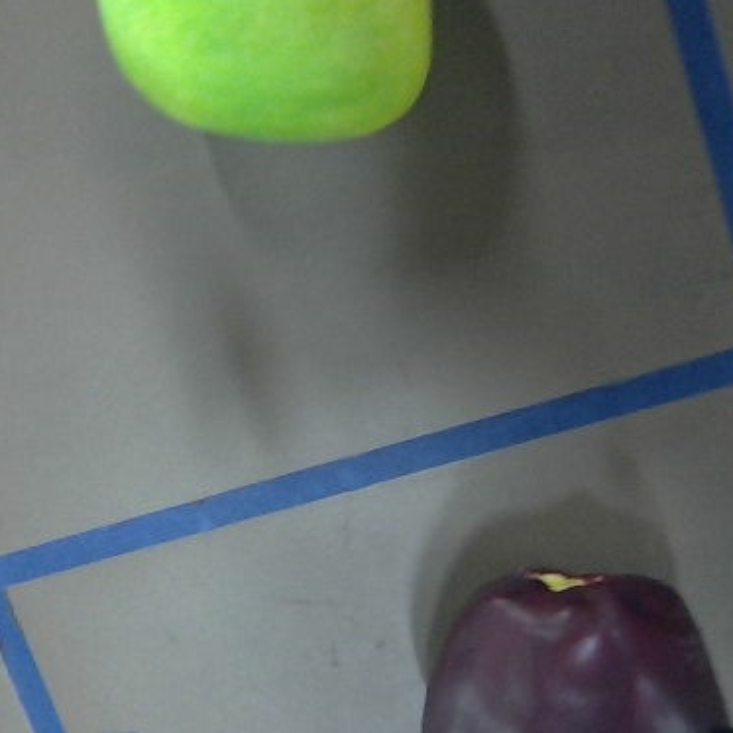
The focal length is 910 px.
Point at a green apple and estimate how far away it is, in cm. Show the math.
Position in the image: (280, 46)
Edge pixels: (111, 45), (429, 45)
Span in the image = 429 - 111 = 318 px
True span: about 6.3 cm
Depth = focal length * true span / span in the image = 910 * 6.3 / 318 = 18.0 cm
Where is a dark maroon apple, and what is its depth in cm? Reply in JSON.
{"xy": [576, 706], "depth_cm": 20.6}
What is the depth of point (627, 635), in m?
0.207
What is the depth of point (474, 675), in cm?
22.2
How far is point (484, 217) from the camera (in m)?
0.240
